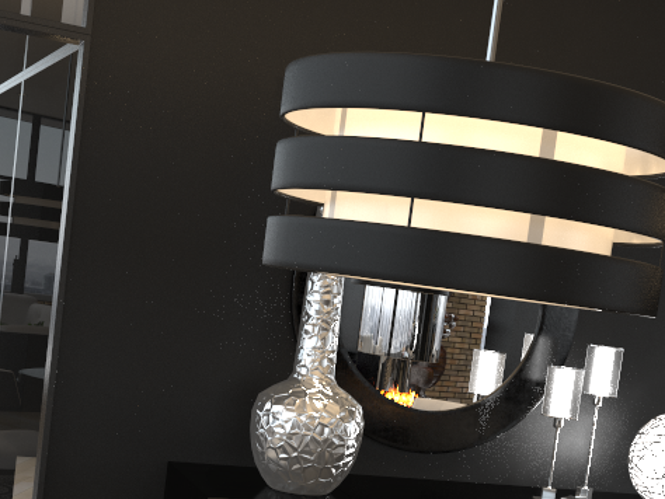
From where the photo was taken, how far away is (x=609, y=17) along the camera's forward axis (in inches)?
176

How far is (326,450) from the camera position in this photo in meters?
3.61

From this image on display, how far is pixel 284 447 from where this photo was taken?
11.8 ft

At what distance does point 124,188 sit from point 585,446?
6.21ft

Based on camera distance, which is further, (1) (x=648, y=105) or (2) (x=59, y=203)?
(2) (x=59, y=203)

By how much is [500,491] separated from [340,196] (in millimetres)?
2816

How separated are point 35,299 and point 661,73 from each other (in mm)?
2344

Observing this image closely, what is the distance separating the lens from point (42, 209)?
387 centimetres

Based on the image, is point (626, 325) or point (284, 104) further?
point (626, 325)

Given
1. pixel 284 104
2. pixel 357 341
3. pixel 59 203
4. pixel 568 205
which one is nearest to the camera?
pixel 568 205

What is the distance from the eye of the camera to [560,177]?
143 centimetres

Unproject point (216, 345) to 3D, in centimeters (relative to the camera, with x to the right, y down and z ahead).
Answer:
(-37, 31, 405)

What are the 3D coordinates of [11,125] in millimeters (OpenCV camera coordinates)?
(-946, -358, 3842)

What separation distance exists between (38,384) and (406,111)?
2.61 meters

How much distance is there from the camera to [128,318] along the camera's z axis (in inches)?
156

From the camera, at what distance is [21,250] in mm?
3852

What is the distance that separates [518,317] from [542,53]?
0.92 meters

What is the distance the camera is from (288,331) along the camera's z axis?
4.12m

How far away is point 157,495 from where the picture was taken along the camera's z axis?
399cm

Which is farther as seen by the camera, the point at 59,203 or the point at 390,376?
the point at 390,376

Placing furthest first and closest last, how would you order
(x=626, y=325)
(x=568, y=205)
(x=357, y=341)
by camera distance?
(x=626, y=325)
(x=357, y=341)
(x=568, y=205)

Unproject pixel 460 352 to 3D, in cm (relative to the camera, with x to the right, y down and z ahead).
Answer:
(45, 36, 430)

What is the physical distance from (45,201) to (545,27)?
1.80 meters
